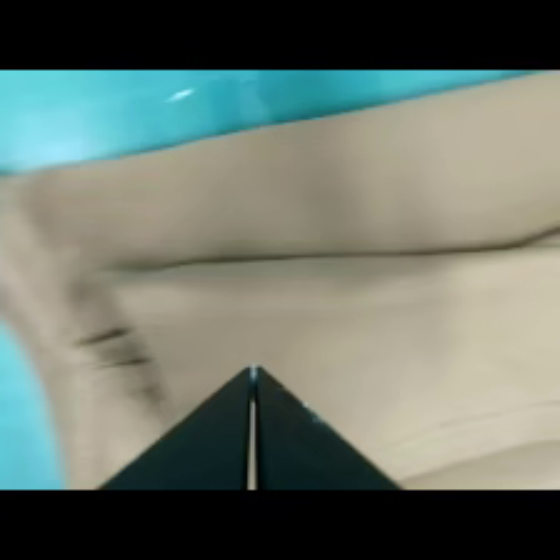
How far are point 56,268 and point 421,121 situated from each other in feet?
0.559

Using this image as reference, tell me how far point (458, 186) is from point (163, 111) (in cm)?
13.4

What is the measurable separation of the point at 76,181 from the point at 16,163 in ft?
0.085

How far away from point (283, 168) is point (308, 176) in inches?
0.45

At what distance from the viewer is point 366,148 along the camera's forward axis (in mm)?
261

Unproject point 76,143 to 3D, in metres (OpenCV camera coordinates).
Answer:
(-0.077, -0.061, 0.251)

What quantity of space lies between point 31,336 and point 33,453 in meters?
0.059

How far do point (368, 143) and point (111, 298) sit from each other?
0.130 meters

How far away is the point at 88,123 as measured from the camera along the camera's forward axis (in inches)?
9.87

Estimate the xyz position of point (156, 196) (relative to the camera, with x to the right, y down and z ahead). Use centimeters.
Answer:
(-4.4, -4.0, 25.5)

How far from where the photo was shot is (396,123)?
0.261 meters

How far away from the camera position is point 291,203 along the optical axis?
0.853 feet

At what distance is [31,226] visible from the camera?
0.825ft

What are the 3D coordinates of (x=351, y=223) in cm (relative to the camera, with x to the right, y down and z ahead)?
(4.0, -2.9, 26.5)

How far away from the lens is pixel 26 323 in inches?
10.38

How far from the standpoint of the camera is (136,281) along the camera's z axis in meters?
0.259

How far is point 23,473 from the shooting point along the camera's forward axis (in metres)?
0.284

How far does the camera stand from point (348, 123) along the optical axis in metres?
0.259
